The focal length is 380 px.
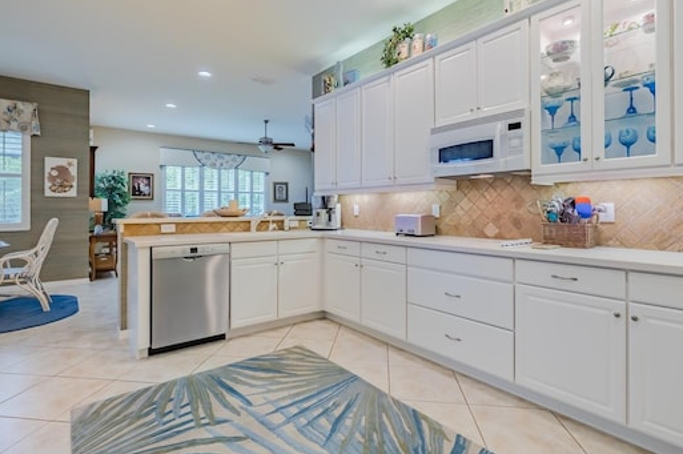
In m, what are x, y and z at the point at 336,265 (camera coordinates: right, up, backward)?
(-0.05, -0.38, -3.79)

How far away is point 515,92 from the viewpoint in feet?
8.33

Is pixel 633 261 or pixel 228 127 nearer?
pixel 633 261

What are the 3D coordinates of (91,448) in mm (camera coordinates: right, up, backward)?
(-1253, -1100, -1940)

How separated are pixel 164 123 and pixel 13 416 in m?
7.00

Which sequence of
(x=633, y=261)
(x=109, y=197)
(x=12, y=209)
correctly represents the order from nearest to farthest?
(x=633, y=261), (x=12, y=209), (x=109, y=197)

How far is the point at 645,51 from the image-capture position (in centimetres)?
200

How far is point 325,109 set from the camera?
4318 millimetres

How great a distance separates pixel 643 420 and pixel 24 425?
320cm

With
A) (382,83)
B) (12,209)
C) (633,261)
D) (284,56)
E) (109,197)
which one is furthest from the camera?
(109,197)

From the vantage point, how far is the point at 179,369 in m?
2.84

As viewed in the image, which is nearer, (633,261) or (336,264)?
(633,261)

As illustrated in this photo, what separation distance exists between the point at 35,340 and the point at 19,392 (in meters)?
1.20

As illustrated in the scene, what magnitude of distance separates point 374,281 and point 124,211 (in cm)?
703

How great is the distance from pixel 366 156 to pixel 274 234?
1206mm

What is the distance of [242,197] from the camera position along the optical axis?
10.5 meters

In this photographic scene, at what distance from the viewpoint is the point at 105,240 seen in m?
6.66

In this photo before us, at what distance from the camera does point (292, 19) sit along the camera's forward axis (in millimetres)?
3573

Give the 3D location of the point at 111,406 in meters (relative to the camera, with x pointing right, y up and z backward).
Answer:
(-1.39, -1.07, -2.32)

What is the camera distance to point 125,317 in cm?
352

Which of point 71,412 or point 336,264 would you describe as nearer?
point 71,412

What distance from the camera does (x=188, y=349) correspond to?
3.24 metres

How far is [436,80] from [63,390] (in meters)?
3.52
